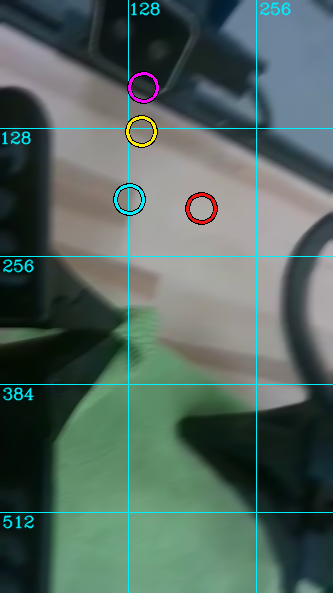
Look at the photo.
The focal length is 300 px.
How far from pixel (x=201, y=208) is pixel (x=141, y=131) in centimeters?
5.5 centimetres.
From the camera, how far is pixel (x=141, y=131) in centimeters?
17.0 centimetres.
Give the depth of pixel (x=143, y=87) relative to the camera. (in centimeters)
16.3 centimetres.
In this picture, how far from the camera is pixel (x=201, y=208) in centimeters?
18.2 centimetres.
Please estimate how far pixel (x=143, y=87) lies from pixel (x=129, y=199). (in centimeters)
6.2 centimetres.
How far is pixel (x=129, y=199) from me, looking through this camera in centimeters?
16.7 centimetres.
